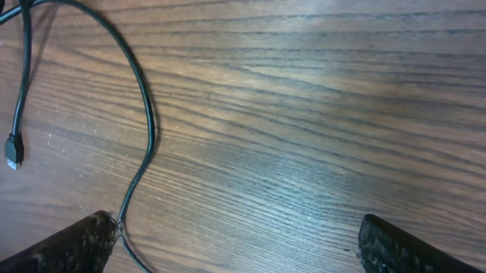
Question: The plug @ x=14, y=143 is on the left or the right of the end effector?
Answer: left

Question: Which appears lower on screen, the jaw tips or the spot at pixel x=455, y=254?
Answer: the spot at pixel x=455, y=254

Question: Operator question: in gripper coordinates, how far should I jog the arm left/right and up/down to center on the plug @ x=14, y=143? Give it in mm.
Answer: left by 238 / down by 43

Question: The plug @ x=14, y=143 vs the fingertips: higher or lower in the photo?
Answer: higher

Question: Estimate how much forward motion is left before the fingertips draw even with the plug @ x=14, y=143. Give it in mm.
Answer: 155

